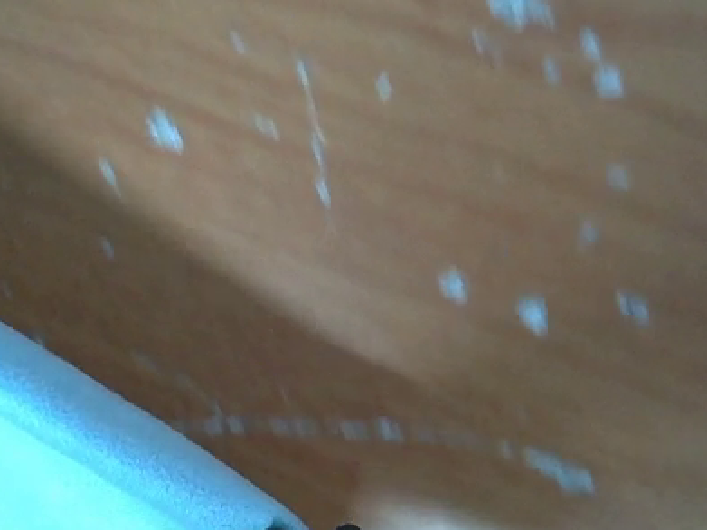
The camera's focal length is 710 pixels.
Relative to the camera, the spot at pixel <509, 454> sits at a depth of 0.109m.
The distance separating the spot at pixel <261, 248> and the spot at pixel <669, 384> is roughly 0.064m.
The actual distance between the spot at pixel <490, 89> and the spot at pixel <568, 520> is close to 0.066m.
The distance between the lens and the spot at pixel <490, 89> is 0.104m.
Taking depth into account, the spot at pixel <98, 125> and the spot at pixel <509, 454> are 0.085m apart.
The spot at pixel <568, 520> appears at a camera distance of 0.109m.
